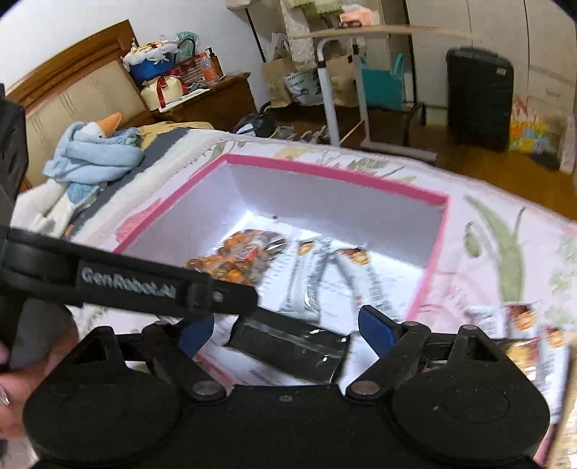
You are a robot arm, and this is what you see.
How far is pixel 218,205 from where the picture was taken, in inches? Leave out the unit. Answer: 14.6
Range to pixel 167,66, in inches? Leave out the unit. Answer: 37.0
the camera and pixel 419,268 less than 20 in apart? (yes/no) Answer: Yes.
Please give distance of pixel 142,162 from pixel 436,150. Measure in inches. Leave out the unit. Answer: 52.7
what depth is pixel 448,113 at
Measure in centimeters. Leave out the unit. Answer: 110.2
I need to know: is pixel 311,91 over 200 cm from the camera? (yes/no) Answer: No.
